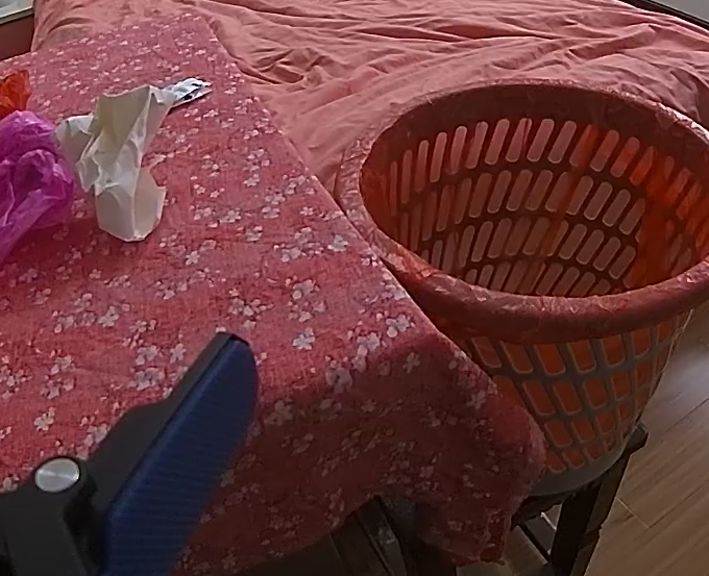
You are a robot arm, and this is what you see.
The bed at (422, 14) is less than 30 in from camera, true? No.
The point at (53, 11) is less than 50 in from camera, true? No.
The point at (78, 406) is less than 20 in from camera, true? Yes.
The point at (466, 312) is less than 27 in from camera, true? Yes.
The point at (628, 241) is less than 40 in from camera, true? Yes.
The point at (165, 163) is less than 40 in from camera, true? Yes.
